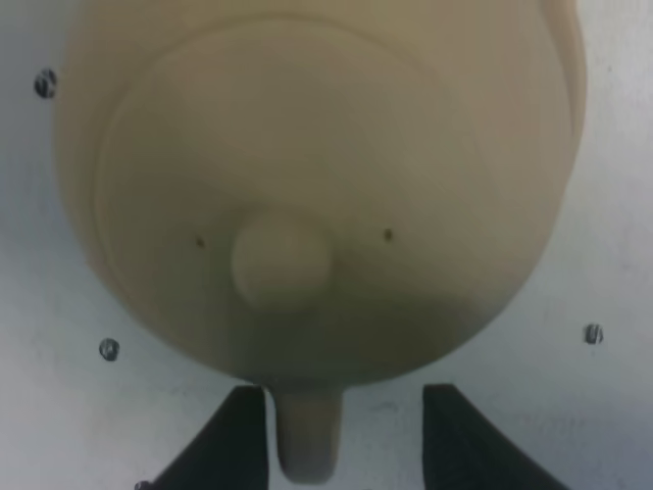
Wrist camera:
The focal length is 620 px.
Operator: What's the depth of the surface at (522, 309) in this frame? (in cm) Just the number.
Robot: 16.3
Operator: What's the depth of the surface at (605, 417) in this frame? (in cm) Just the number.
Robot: 17.4
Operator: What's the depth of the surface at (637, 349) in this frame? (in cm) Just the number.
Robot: 16.3
